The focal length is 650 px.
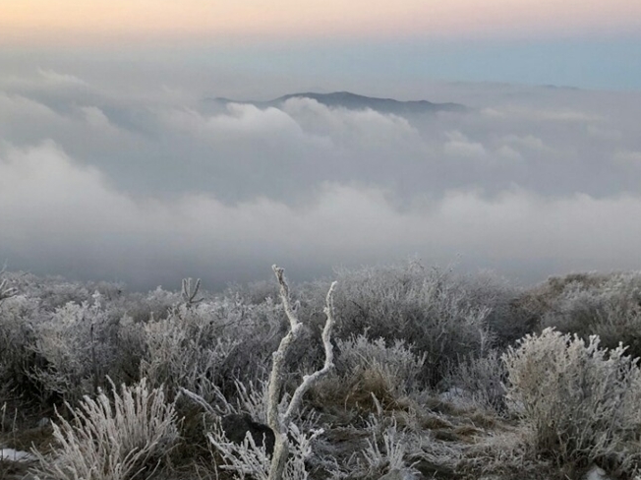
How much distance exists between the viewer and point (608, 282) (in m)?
14.0

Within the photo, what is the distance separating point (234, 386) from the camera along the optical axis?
5729 mm

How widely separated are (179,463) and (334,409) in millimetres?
1448

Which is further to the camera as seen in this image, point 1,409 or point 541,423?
point 1,409

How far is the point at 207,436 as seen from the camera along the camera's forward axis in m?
4.24

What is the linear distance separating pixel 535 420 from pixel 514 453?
273 mm

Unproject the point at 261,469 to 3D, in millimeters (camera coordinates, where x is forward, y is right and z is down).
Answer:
(3599, -333, 1287)

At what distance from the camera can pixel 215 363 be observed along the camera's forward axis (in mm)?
5577

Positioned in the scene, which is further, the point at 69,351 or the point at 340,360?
the point at 340,360

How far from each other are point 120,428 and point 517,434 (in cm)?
265

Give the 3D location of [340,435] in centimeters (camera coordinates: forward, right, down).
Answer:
(474, 15, 144)

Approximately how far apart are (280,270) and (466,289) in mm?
11079

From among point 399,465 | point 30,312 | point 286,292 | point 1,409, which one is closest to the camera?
point 286,292

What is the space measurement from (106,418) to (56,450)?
1.35ft

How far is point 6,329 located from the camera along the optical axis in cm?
613

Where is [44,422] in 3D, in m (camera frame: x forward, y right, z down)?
(5.22, -2.23, 1.48)

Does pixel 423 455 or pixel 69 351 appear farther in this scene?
pixel 69 351

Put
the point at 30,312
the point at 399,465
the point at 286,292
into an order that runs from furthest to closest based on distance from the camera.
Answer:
the point at 30,312 > the point at 399,465 > the point at 286,292

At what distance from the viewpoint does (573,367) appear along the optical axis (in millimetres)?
4342

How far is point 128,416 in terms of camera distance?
159 inches

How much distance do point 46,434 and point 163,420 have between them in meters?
1.14

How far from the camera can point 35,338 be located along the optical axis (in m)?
6.10

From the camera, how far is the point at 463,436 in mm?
4793
